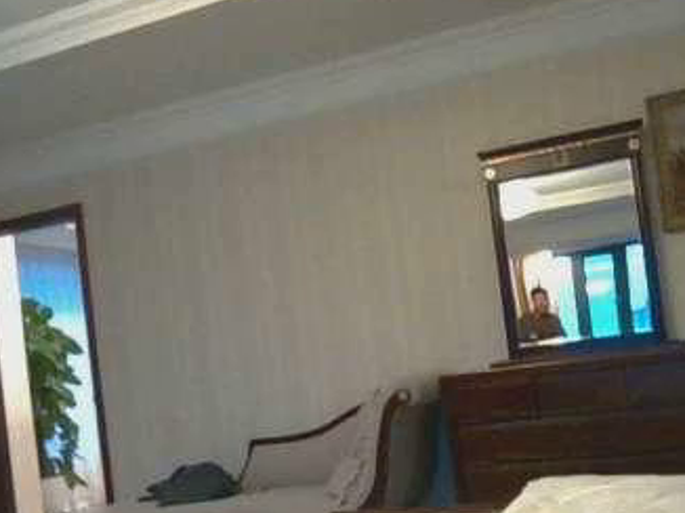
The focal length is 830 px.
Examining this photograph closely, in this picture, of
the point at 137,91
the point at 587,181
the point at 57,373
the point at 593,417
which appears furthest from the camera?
the point at 57,373

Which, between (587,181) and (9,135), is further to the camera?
(9,135)

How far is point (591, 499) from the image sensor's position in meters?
1.579

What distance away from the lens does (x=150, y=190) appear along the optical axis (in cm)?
457.1

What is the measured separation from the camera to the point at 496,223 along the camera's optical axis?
3804 mm

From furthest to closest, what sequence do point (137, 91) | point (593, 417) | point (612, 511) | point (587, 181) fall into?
point (137, 91)
point (587, 181)
point (593, 417)
point (612, 511)

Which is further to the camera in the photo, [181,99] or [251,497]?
[181,99]

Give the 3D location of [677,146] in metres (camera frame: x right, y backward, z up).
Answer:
(1.445, -3.601, 0.470)

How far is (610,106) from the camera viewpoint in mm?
3729

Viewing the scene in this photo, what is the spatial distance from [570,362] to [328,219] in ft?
4.855

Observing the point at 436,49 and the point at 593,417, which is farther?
the point at 436,49

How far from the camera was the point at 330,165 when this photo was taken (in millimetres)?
4197

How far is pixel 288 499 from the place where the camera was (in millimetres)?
3594

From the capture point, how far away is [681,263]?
11.648 ft

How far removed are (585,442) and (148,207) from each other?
2.635m

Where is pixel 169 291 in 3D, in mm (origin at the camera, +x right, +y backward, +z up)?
(-927, -4469, -193)

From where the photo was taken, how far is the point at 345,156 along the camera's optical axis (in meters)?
4.172

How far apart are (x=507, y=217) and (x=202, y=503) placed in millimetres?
1919

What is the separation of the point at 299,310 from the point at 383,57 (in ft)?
4.248

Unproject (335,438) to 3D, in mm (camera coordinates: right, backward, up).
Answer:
(-35, -3975, -888)

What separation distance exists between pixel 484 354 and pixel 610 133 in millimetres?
1124

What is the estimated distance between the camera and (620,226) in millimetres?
3631

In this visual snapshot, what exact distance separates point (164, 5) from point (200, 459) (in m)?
2.234
